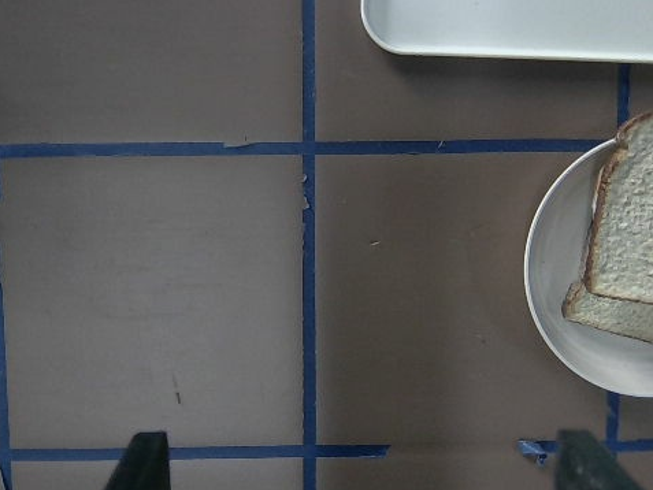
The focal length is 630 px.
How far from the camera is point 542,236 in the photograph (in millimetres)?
482

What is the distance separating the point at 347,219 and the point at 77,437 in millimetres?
271

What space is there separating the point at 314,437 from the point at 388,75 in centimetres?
28.6

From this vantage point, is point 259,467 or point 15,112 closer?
point 15,112

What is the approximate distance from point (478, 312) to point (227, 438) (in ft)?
0.72

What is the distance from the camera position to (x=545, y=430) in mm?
513

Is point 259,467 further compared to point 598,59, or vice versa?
point 259,467

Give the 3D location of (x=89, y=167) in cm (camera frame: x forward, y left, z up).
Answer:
(47.4, 17.9, 5.9)

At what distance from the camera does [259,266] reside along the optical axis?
0.49 metres

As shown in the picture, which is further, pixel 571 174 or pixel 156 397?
pixel 156 397

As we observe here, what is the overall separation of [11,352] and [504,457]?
394 mm

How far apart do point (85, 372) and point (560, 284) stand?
37.2 cm

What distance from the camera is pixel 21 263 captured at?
0.48 meters

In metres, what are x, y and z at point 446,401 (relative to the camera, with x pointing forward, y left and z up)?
(0.507, -0.094, -0.123)

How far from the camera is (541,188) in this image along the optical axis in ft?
1.61

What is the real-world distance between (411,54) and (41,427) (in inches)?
15.88

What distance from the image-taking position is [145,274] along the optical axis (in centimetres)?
48.5

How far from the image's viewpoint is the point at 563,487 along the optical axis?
145mm

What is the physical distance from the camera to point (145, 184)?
1.565 ft

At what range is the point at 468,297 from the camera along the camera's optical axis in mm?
498

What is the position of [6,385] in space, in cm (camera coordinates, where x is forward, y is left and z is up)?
(49.0, 24.9, -10.9)
